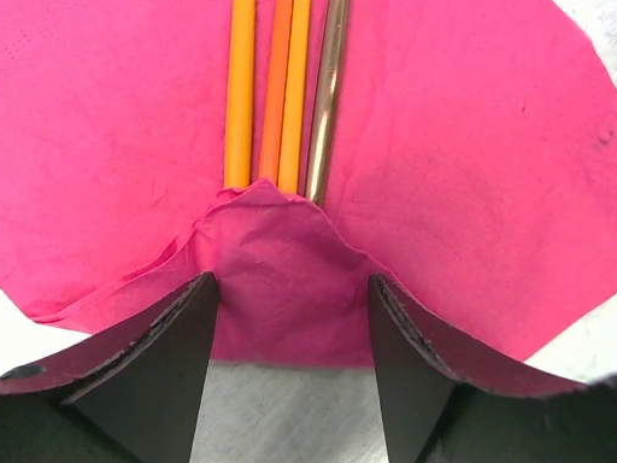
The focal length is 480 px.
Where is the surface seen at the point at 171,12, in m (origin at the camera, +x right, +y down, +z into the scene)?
(-0.045, -0.072, 0.155)

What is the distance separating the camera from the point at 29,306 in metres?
0.148

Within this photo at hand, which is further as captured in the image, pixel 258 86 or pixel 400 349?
pixel 258 86

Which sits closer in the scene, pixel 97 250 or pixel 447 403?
pixel 447 403

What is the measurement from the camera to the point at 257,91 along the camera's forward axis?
0.504ft

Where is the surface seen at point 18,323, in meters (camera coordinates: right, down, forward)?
(-0.091, 0.029, 0.149)

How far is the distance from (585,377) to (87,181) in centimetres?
18.0

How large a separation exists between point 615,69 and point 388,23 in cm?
8.6

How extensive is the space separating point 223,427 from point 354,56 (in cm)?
13.0

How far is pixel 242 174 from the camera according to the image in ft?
0.485

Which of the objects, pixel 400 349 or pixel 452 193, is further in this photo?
pixel 452 193

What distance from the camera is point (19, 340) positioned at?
0.148m

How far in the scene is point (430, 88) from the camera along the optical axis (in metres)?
0.160

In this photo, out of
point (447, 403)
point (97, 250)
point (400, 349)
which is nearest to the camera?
point (447, 403)

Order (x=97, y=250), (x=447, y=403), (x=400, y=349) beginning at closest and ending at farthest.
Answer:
(x=447, y=403) → (x=400, y=349) → (x=97, y=250)

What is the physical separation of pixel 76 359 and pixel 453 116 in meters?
0.135

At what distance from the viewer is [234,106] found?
148 millimetres

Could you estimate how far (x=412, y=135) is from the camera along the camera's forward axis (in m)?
0.159

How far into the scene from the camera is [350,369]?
0.517 feet

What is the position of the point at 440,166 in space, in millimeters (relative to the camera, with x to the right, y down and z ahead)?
(45, -22, 159)

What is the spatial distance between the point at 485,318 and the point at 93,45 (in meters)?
0.158

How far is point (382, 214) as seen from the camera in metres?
0.157

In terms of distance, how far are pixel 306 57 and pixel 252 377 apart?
105 millimetres
